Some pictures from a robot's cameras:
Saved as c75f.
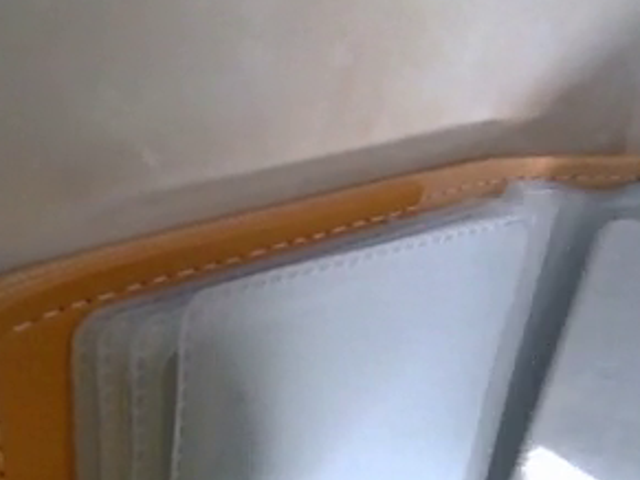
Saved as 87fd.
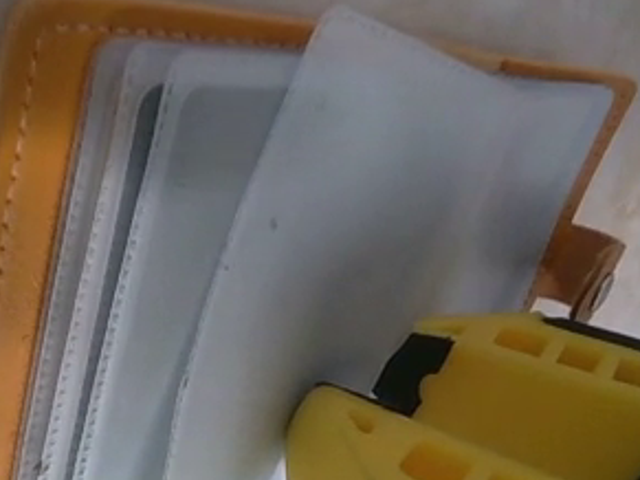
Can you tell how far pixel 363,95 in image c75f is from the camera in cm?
9.7
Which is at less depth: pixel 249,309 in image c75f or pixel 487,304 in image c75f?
pixel 249,309 in image c75f
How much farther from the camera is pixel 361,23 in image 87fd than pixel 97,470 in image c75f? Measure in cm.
5.2
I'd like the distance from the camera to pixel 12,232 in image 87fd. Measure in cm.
10.2
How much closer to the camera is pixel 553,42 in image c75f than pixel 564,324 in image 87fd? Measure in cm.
6.6
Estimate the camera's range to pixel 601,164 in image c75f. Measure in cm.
12.5
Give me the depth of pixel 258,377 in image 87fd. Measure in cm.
14.5
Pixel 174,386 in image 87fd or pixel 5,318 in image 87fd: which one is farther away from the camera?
pixel 174,386 in image 87fd
